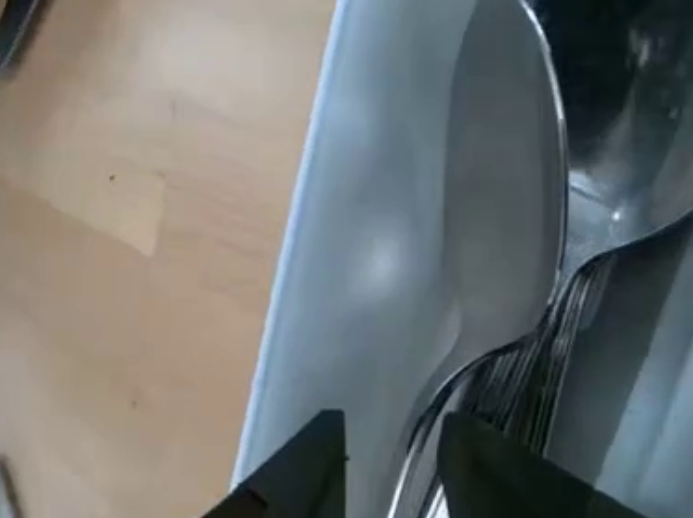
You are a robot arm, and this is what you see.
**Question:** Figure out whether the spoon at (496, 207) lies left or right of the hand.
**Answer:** right

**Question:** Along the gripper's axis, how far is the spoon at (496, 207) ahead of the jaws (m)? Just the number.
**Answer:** 0.015

